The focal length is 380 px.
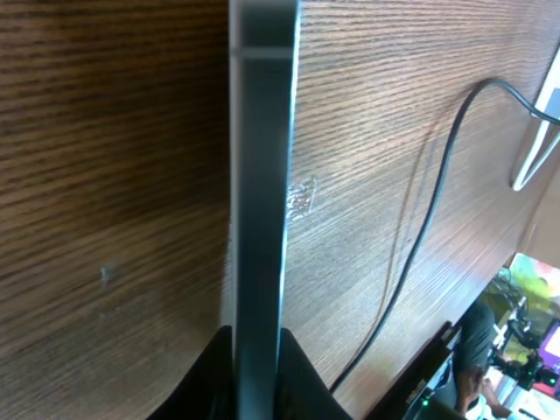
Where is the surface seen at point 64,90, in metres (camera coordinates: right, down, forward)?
(-0.044, -0.024, 0.074)

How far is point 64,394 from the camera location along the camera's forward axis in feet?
0.34

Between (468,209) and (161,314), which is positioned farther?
(468,209)

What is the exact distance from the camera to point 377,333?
0.31 metres

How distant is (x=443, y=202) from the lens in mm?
297

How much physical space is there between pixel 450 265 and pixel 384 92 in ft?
1.01

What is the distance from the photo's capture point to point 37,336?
9.2cm

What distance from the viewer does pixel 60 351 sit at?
9.8 cm

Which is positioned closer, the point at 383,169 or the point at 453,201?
the point at 383,169

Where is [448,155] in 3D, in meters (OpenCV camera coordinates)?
(0.109, -0.035, 0.251)

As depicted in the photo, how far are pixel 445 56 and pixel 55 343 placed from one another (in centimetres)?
20.8

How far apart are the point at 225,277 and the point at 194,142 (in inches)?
2.16

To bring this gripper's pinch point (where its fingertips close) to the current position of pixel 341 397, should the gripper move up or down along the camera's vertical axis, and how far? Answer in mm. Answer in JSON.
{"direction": "down", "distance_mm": 124}

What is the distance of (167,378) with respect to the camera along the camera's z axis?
0.14 meters

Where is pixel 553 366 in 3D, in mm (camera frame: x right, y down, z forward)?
(1482, 852, 2115)

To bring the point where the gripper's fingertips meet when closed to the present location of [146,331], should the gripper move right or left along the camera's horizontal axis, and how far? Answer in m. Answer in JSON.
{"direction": "left", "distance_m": 0.037}

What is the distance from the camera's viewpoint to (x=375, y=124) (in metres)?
0.17

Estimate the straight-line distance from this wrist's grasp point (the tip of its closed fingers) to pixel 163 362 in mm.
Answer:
54

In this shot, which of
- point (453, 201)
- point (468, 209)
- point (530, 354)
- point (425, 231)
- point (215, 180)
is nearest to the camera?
point (215, 180)

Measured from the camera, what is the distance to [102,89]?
0.260ft

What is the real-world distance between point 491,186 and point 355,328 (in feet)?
0.77

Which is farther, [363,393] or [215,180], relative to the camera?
[363,393]

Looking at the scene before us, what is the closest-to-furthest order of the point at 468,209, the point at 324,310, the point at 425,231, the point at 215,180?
the point at 215,180, the point at 324,310, the point at 425,231, the point at 468,209

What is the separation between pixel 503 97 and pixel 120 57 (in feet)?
1.00

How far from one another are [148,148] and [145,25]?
0.03 m

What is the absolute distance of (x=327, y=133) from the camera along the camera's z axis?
0.483ft

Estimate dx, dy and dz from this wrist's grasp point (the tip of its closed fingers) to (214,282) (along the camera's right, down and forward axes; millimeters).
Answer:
(-17, -8, 39)
